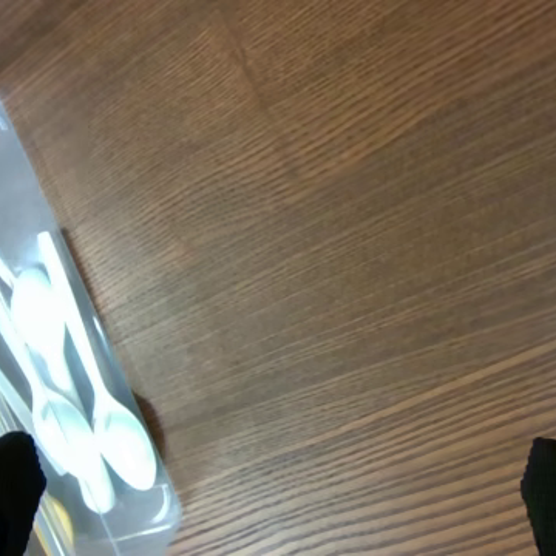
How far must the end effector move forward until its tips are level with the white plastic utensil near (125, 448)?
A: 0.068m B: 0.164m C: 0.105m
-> B: 0.164m
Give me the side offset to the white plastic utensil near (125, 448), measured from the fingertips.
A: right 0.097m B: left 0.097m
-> B: left 0.097m
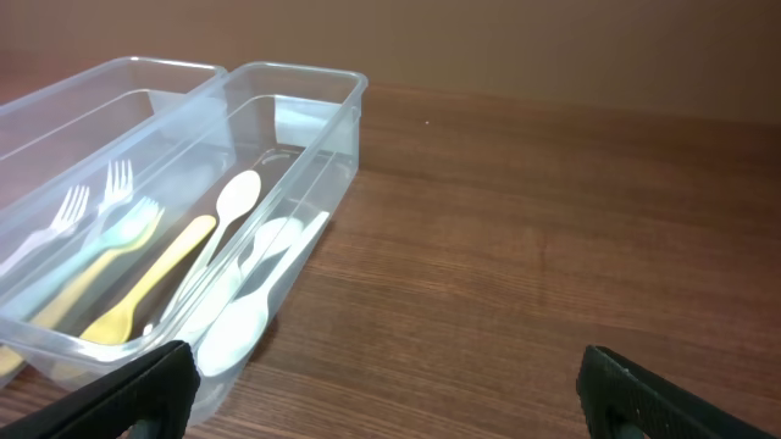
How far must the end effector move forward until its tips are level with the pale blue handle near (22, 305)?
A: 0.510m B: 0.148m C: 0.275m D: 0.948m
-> B: 0.148m
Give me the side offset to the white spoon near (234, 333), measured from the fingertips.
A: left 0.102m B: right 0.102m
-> A: left 0.102m
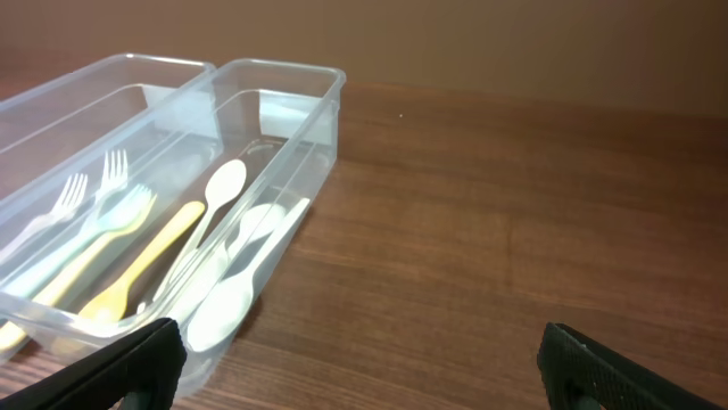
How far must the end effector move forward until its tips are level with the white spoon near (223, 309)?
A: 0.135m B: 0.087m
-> A: 0.135m
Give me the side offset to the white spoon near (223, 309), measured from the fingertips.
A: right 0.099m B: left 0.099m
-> B: left 0.099m
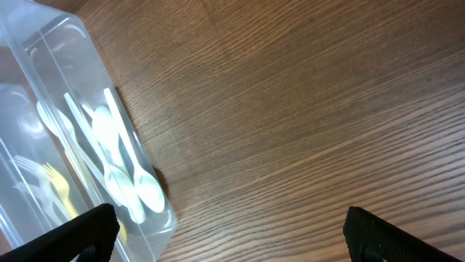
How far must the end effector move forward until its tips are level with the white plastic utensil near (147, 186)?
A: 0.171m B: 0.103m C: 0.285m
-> A: 0.171m
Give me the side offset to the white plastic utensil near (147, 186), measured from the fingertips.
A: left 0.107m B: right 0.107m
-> A: left 0.107m
